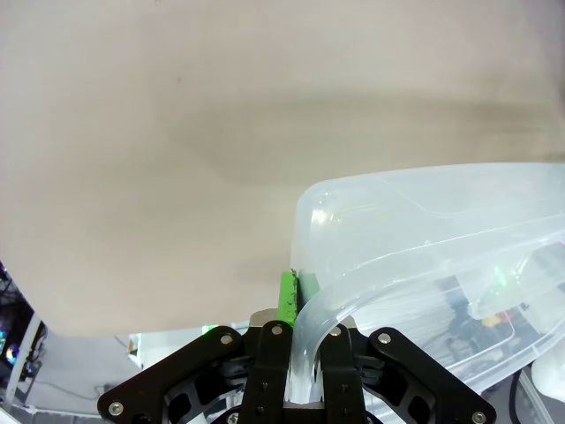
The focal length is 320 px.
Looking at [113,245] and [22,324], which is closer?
[113,245]

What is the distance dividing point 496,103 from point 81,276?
580 millimetres

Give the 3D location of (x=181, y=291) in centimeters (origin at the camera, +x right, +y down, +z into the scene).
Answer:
(-13.3, 9.9, 40.1)

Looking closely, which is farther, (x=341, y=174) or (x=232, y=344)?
(x=341, y=174)

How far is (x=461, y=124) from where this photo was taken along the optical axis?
0.329m

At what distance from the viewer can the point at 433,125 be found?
0.325 metres

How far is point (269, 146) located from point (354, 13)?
0.156 metres

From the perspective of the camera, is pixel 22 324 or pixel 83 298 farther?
pixel 22 324

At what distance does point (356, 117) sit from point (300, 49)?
9.0cm

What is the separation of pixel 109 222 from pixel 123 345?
1.829m

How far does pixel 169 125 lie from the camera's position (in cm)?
28.5

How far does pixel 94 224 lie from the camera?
327mm

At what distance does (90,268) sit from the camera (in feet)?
1.179

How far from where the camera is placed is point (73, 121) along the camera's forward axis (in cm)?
26.2

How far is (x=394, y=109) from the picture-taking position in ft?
1.015

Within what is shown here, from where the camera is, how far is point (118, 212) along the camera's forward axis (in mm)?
325

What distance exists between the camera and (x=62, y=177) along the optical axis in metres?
0.290

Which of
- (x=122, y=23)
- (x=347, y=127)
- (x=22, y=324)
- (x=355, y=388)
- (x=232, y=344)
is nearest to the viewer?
(x=355, y=388)

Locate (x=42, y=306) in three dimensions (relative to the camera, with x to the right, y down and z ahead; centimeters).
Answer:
(-37.0, 13.8, 38.2)

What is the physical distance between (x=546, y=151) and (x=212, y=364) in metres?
0.539

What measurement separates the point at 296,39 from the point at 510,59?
0.273 m

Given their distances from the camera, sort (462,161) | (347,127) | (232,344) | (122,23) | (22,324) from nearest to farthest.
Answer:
(232,344) < (122,23) < (347,127) < (462,161) < (22,324)

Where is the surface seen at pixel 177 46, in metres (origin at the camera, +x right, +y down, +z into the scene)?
(-0.094, -0.151, 0.246)
